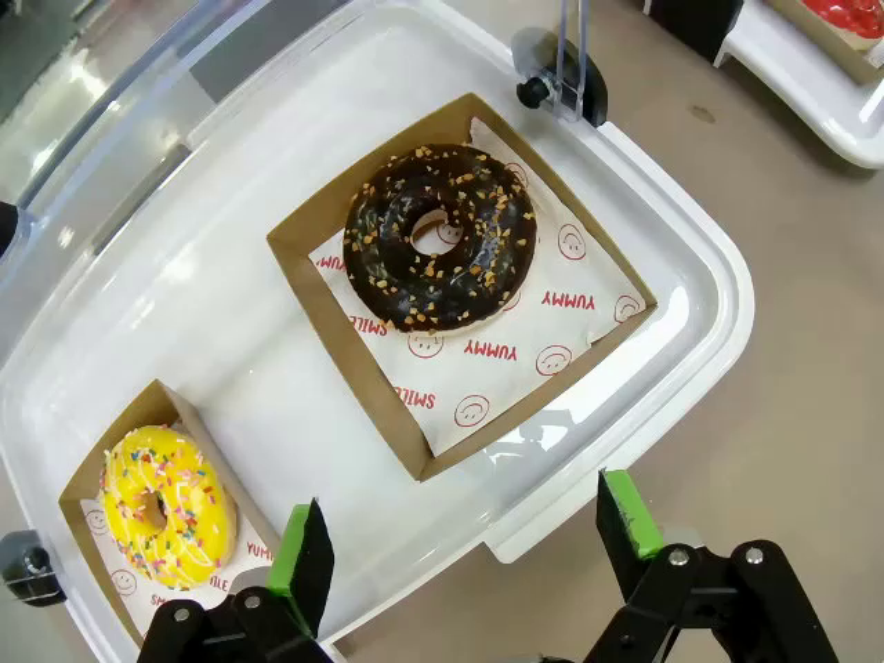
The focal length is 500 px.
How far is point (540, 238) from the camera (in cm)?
24.3
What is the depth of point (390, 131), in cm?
27.2
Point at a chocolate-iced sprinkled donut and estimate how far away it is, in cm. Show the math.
Location: (416, 290)
Edges: (346, 271), (530, 203)
Size in pixels = √((530 - 346)² + (271 - 203)²) = 196 px
True size ≈ 9.1 cm
Distance = focal length × true size / size in pixels = 500 × 9.1 / 196 = 23.2 cm
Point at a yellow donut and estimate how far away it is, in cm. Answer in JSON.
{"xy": [170, 511], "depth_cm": 22.2}
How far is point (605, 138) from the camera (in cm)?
22.7
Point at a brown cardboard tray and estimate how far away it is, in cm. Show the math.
Location: (321, 217)
Edges: (339, 367), (572, 192)
Size in pixels = √((572 - 339)² + (367 - 192)²) = 291 px
True size ≈ 13.5 cm
Distance = focal length × true size / size in pixels = 500 × 13.5 / 291 = 23.2 cm
